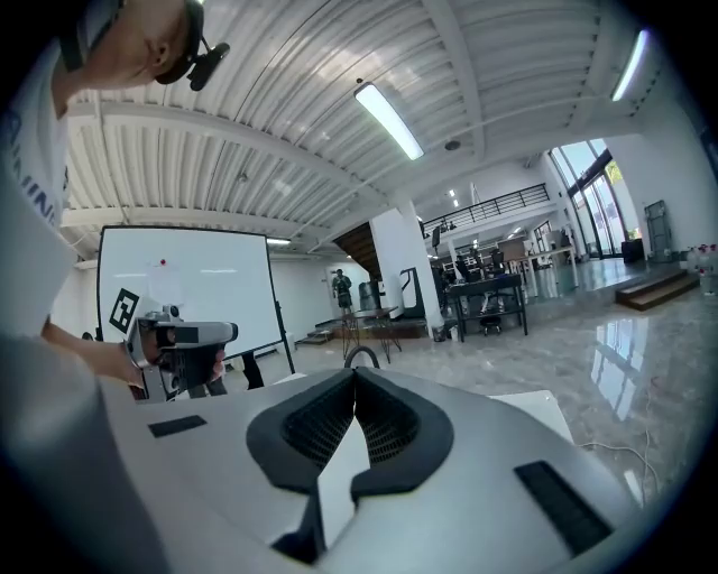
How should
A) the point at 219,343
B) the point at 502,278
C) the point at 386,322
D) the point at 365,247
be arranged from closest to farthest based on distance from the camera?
the point at 219,343, the point at 502,278, the point at 386,322, the point at 365,247

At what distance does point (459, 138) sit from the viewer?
70.55 inches

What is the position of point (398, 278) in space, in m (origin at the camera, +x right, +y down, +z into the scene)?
(0.998, -0.110, 3.956)

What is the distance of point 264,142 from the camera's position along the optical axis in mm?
1320

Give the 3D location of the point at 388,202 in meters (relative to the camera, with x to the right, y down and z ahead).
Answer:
(0.650, -1.645, 3.231)

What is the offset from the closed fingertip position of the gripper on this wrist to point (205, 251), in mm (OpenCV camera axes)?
(-1022, -268, 819)

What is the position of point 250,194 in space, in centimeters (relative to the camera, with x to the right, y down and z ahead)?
(-166.3, -139.5, 223.9)

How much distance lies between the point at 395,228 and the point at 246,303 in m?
4.198

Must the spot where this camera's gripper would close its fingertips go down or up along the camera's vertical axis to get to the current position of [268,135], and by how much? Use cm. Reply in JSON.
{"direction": "up", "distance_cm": 164.4}

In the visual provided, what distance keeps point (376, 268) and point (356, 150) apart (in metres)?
3.741

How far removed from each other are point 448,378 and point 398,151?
3.004 m

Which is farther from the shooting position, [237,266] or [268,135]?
[268,135]

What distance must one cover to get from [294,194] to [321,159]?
34.78 inches

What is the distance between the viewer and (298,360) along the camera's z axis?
3.215 m

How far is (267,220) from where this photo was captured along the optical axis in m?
3.050

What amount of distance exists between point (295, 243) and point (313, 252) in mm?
673

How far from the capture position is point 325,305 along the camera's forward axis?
18.121 ft

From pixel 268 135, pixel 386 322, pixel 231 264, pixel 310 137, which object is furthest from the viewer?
pixel 386 322

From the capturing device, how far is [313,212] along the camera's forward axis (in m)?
3.359

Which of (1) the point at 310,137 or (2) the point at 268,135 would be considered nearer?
(2) the point at 268,135

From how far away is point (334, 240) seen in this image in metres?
4.759

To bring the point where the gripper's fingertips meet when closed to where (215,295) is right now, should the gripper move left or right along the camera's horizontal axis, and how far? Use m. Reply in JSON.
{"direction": "left", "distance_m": 0.933}

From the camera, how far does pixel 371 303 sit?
15.878 ft

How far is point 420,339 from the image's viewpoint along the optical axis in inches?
117.51

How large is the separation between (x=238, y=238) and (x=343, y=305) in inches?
154.52

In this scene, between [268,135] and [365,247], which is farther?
[365,247]

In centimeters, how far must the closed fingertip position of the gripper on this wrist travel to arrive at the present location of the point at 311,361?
340.6
